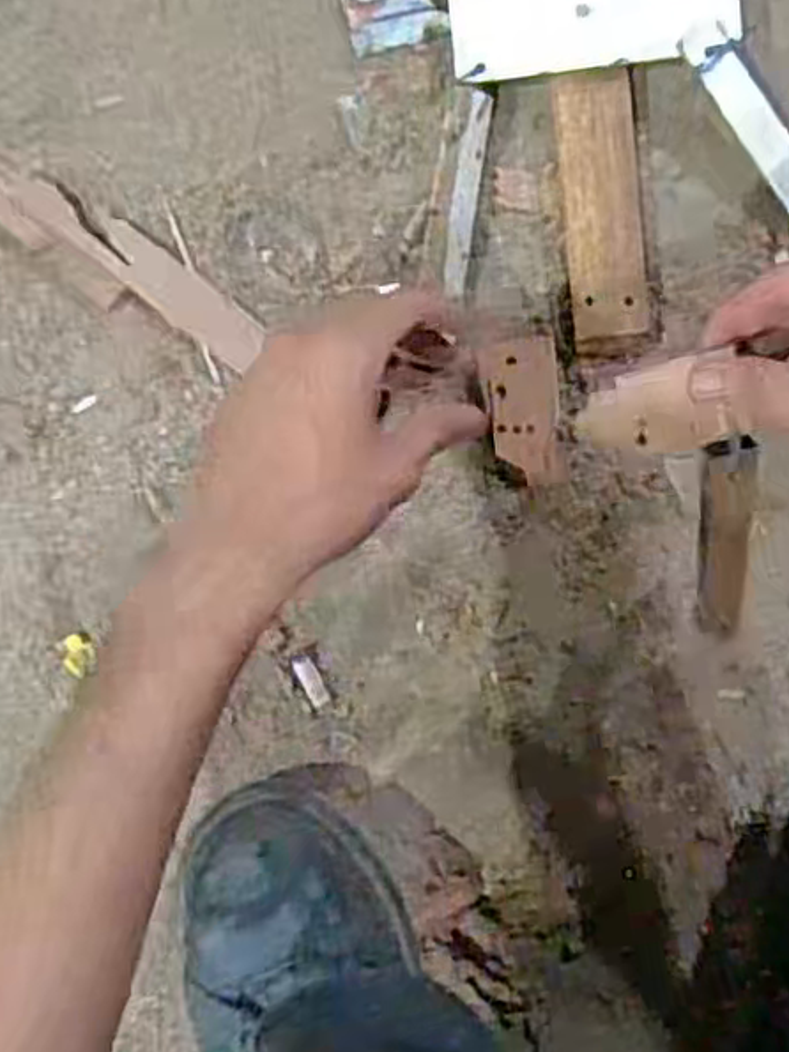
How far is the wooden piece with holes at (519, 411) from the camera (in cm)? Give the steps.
Edges: (513, 336), (535, 487)
Actual span ≈ 7.1 cm
Apparent span = √((535 - 513)² + (487 - 336)²) = 153 px
Focal length ≈ 1080 px
Depth = focal length × actual span / apparent span = 1080 × 7.1 / 153 = 50.1 cm
